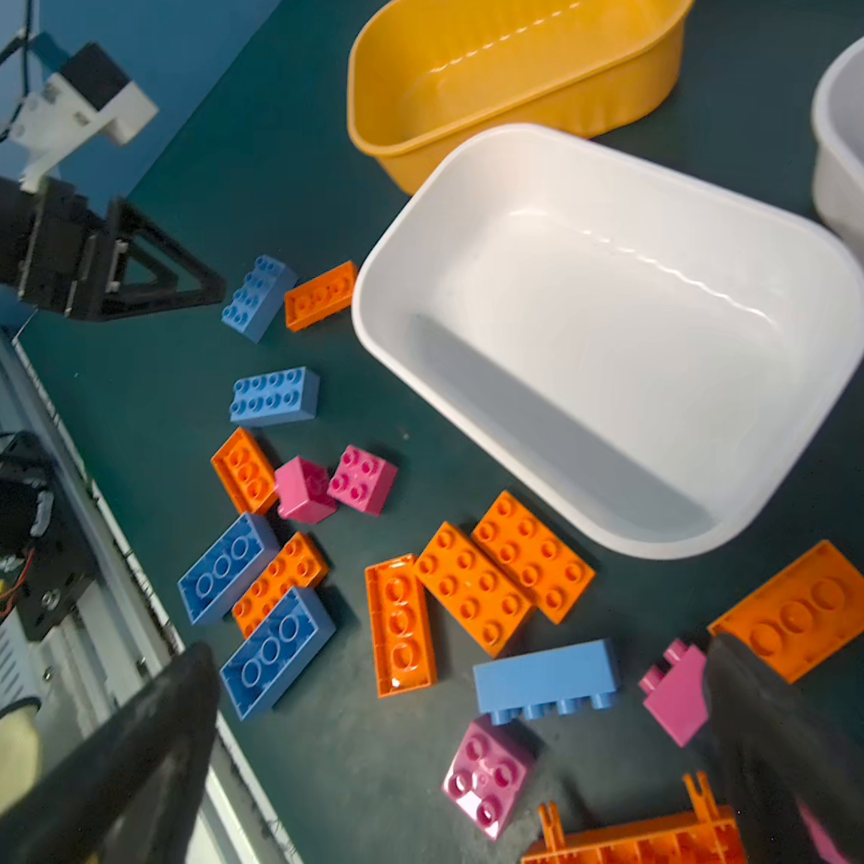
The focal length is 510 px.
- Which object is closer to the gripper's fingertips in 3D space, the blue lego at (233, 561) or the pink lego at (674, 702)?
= pink lego
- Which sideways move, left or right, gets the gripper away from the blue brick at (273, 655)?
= right
